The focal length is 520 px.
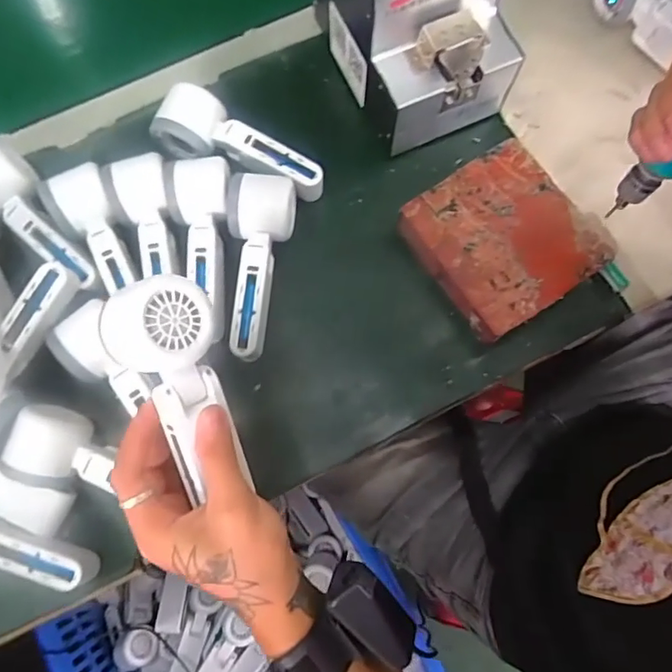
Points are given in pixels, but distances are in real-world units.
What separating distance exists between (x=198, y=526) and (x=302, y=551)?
66.2cm

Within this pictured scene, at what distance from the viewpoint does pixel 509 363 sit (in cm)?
46.2

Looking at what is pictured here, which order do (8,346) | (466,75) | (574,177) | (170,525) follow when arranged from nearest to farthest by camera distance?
1. (170,525)
2. (8,346)
3. (466,75)
4. (574,177)

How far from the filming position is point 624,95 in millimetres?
516

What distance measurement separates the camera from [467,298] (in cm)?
44.3

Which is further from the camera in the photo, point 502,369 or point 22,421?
point 502,369

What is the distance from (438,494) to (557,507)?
0.413ft

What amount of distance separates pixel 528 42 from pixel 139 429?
20.95 inches

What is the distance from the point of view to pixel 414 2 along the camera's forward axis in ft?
1.331

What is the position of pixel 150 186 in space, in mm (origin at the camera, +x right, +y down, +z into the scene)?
(-164, -132, 460)

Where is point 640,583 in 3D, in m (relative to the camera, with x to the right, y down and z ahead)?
(0.169, 0.137, 0.288)

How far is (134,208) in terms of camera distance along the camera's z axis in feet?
1.503

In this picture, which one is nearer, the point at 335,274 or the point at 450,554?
the point at 335,274

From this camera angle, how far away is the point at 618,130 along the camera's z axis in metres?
0.509

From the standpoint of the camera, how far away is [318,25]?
21.41 inches

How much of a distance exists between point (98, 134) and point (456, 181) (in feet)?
1.132

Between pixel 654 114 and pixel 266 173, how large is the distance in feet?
1.005

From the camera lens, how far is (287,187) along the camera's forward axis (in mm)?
463

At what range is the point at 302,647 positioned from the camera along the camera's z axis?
317 millimetres

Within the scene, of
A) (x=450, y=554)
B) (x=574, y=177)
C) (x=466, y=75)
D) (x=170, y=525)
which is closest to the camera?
(x=170, y=525)

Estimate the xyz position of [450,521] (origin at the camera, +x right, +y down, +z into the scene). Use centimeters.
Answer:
(12.3, 19.9, 55.8)

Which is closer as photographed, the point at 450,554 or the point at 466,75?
the point at 466,75
